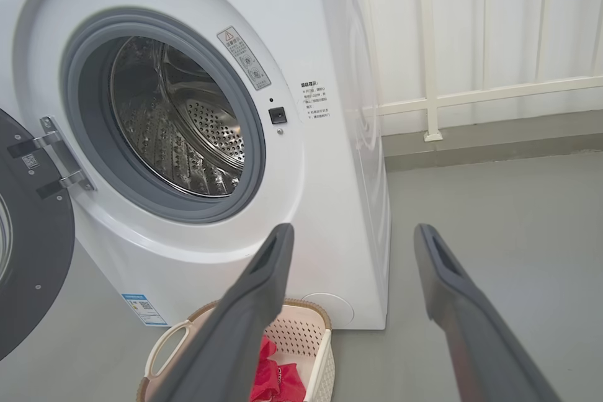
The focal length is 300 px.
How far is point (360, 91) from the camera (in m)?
0.497
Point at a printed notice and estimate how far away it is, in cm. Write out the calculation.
Location: (229, 36)
Edges: (225, 30), (265, 86)
Apparent size = √((265 − 225)² + (86 − 30)²) = 69 px
Actual size ≈ 8.0 cm
Depth = focal length × actual size / apparent size = 300 × 8.0 / 69 = 34.8 cm
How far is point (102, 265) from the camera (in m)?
0.598
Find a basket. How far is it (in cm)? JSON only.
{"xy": [298, 330], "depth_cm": 52.1}
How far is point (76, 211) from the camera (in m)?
0.530
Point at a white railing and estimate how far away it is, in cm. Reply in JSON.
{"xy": [433, 102], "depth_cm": 109.5}
